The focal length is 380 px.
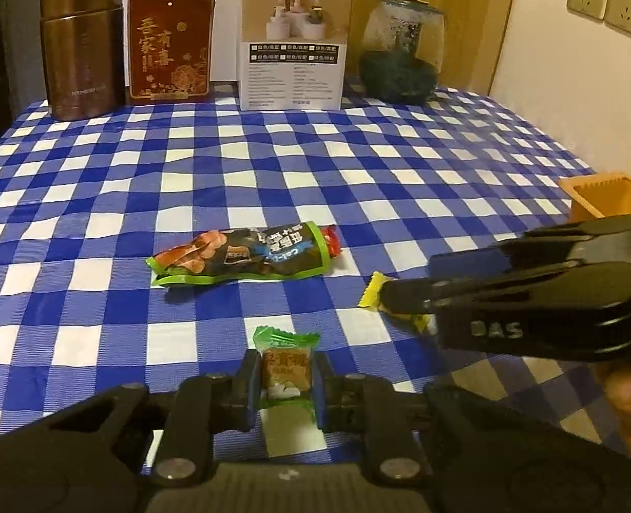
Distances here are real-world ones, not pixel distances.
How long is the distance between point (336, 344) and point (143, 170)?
233mm

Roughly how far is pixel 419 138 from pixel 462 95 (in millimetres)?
306

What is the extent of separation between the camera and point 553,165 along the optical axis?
1.537ft

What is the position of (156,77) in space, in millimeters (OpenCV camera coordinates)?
(-194, -225, 412)

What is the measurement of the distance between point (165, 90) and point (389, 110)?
0.976 ft

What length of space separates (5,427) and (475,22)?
0.827 meters

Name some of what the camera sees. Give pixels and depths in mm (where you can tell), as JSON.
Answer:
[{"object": "checked tablecloth", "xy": [247, 156], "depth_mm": 351}, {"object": "dark snack packet", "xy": [242, 259], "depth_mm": 222}, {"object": "orange box", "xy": [607, 195], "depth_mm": 315}, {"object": "green-wrapped candy", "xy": [286, 369], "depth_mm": 138}, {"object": "yellow-wrapped candy", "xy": [376, 292]}, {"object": "brown canister", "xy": [83, 43], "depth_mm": 339}]

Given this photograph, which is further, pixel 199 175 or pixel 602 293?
pixel 199 175

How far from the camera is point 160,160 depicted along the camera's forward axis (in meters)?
0.327

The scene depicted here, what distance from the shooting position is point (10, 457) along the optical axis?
47mm

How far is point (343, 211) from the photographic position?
302 mm

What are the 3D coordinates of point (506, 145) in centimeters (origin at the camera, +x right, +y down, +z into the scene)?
(27.5, -15.8, 48.4)

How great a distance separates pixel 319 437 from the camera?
0.530 feet

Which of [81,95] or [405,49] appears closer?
[81,95]

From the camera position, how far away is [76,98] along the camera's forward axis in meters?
0.371

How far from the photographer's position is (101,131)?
36.5 centimetres

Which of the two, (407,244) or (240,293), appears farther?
(407,244)

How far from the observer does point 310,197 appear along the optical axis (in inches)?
12.23
